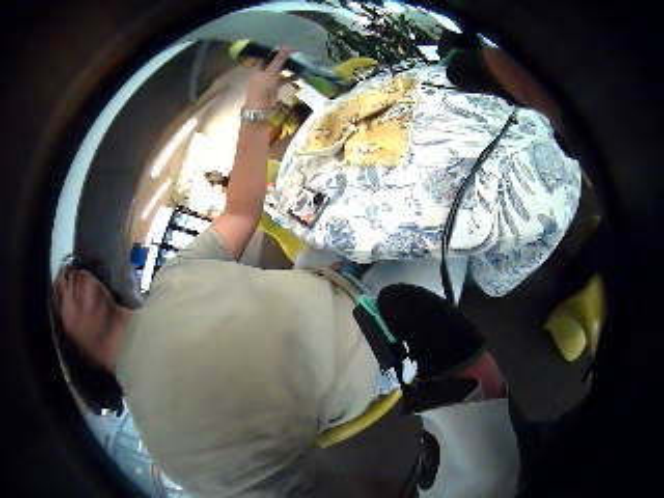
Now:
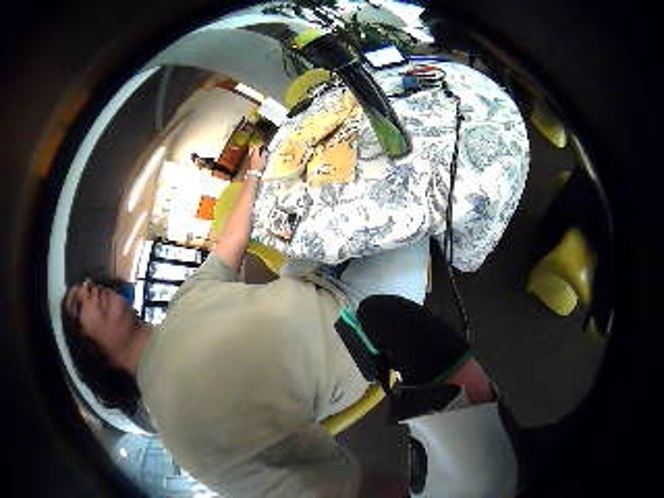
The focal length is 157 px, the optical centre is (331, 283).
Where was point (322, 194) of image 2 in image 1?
[361, 175]
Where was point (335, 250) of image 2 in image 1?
[368, 245]
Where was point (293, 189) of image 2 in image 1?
[325, 168]
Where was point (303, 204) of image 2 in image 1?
[335, 185]
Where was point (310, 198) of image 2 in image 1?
[344, 179]
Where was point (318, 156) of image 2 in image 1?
[360, 134]
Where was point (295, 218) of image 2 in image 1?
[323, 201]
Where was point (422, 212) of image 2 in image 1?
[490, 220]
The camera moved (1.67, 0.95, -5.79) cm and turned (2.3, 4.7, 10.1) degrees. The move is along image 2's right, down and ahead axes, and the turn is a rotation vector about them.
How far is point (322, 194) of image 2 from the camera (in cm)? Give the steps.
Same point in image 1: (361, 175)
Lens distortion: too large to triangulate
Estimated depth ≈ 29.2 cm
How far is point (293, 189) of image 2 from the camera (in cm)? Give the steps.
Same point in image 1: (325, 168)
Lens distortion: too large to triangulate
Estimated depth ≈ 35.8 cm
